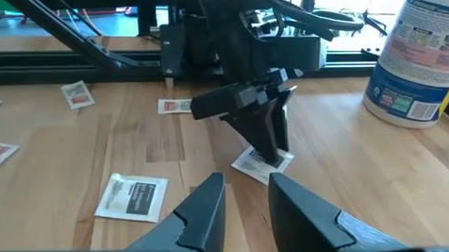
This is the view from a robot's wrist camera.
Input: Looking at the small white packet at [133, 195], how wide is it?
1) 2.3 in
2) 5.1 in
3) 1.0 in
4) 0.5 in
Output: 1
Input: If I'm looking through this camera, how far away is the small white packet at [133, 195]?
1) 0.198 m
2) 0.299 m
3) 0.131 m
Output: 2
